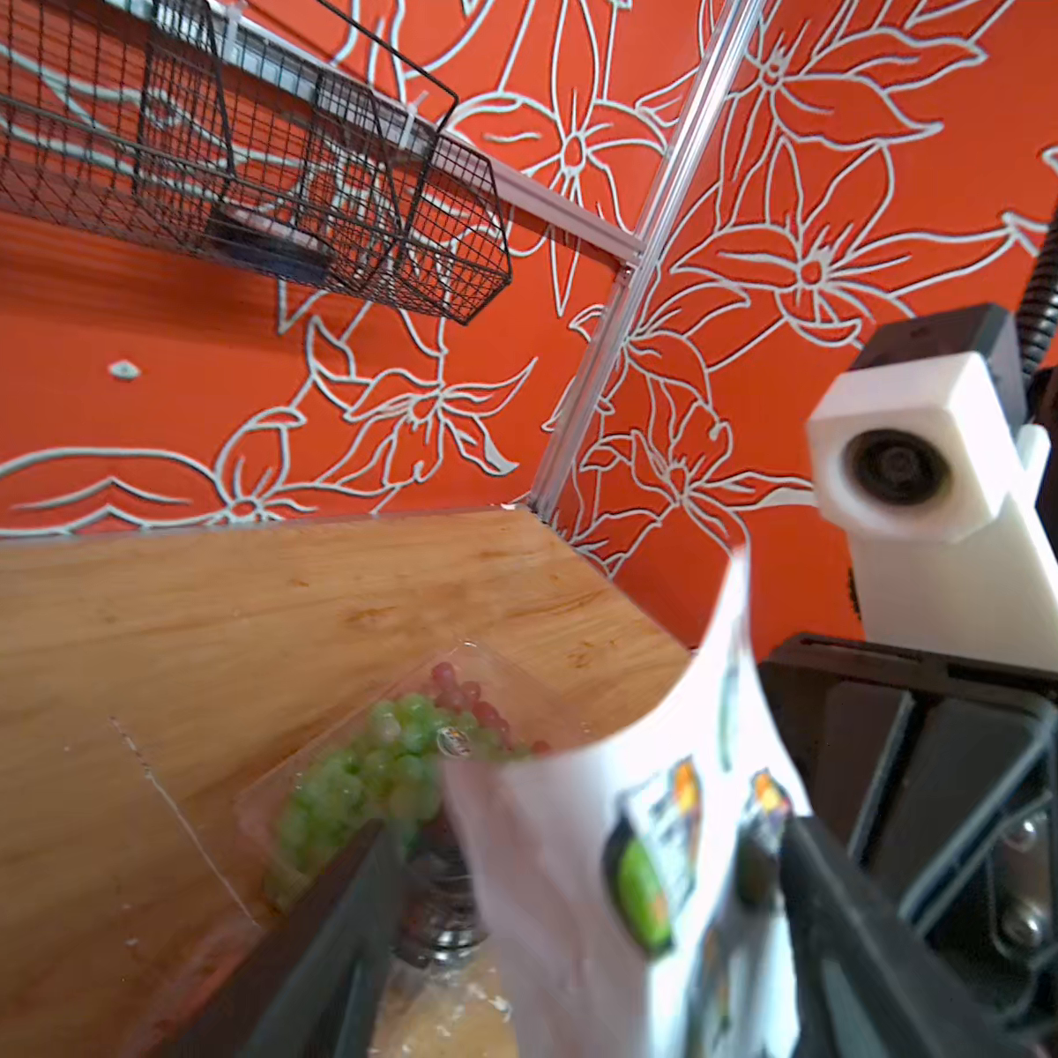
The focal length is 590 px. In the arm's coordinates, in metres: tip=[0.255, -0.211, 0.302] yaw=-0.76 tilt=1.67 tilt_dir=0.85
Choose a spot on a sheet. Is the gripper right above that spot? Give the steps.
Sheet: pixel (577, 872)
Going straight down, the gripper lands at: (582, 846)
Offset right in the image ≈ -0.006 m
Offset up in the image ≈ -0.018 m
Image right, in the arm's axes = (cos(yaw), sin(yaw)) = (cos(-0.76), sin(-0.76)) = (0.725, -0.689)
Image up, in the arm's axes = (-sin(yaw), cos(yaw)) = (0.689, 0.725)
Move = offset right × image right + offset up × image up = -0.006 × (0.725, -0.689) + (-0.018) × (0.689, 0.725) = (-0.017, -0.009) m
Goal = tip + move = (0.255, -0.211) + (-0.017, -0.009) = (0.238, -0.220) m
Distance to move = √((-0.017)² + (-0.009)²) = 0.019 m
Lined up (within 0.02 m)? 0.019 < 0.02, so yes
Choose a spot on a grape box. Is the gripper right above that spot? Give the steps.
Grape box: pixel (364, 780)
Going straight down, the gripper lands at: (582, 846)
Offset right in the image ≈ -0.052 m
Offset up in the image ≈ 0.197 m
Image right, in the arm's axes = (cos(yaw), sin(yaw)) = (cos(-0.76), sin(-0.76)) = (0.725, -0.689)
Image up, in the arm's axes = (-sin(yaw), cos(yaw)) = (0.689, 0.725)
Move = offset right × image right + offset up × image up = -0.052 × (0.725, -0.689) + 0.197 × (0.689, 0.725) = (0.098, 0.179) m
Goal = tip + move = (0.255, -0.211) + (0.098, 0.179) = (0.353, -0.032) m
Distance to move = √(0.098² + 0.179²) = 0.204 m
Lined up (within 0.02 m)? 0.204 ≥ 0.02, so no
